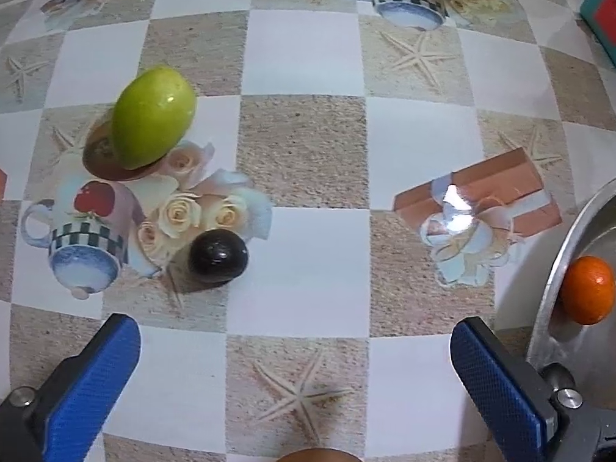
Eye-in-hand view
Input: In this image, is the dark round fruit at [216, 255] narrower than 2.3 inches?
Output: yes
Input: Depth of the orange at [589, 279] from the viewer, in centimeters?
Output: ~14.3 centimeters
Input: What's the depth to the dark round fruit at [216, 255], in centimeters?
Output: ~15.5 centimeters
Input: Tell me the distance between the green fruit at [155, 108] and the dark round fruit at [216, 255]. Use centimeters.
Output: ~7.3 centimeters
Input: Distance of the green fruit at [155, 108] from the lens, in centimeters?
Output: ~16.1 centimeters
